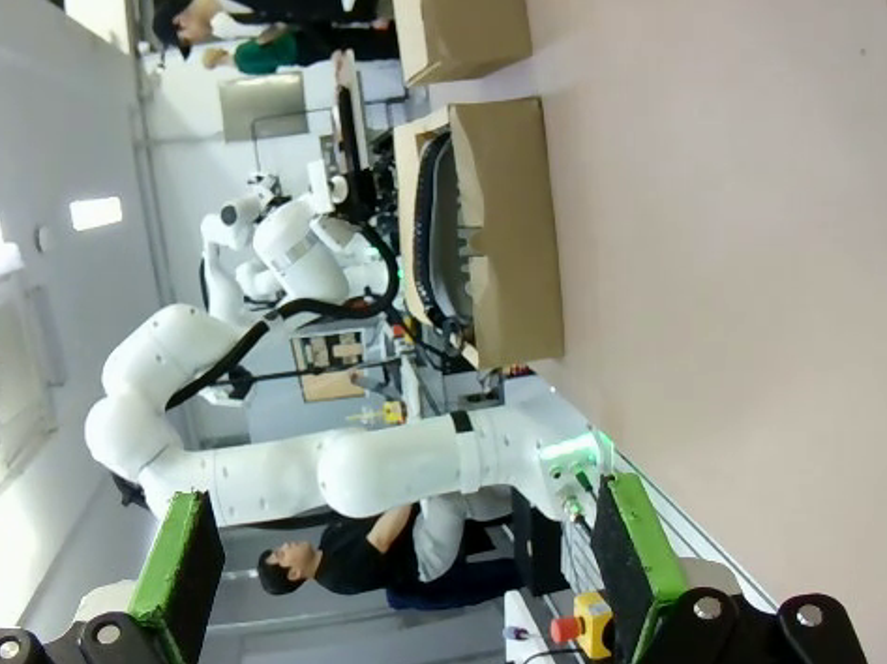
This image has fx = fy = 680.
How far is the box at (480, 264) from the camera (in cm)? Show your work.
True size: about 23.3 cm
Edge pixels: (465, 106), (491, 365)
Size in pixels = sqrt((491 - 465)^2 + (365 - 106)^2) = 260 px
Depth = focal length * true size / size in pixels = 680 * 23.3 / 260 = 60.9 cm
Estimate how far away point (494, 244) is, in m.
0.59
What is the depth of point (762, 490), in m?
0.32
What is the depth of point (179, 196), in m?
5.74
